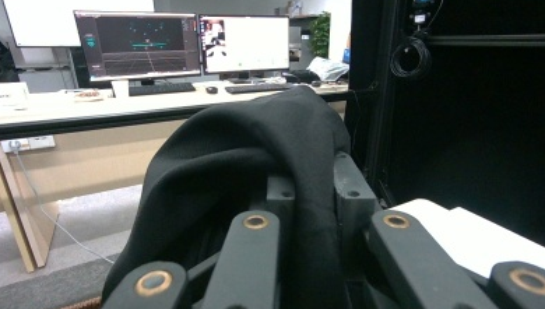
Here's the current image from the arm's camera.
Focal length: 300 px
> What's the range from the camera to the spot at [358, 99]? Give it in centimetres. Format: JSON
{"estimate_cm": 141.3}
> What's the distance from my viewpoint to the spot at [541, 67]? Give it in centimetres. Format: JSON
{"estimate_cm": 94.0}
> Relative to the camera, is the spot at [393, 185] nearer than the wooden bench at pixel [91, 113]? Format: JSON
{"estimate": false}
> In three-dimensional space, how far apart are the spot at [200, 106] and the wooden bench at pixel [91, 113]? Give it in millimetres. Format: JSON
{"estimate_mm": 349}
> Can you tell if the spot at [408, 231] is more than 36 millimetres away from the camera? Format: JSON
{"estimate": true}
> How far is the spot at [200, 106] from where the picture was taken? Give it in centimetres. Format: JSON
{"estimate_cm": 108.6}
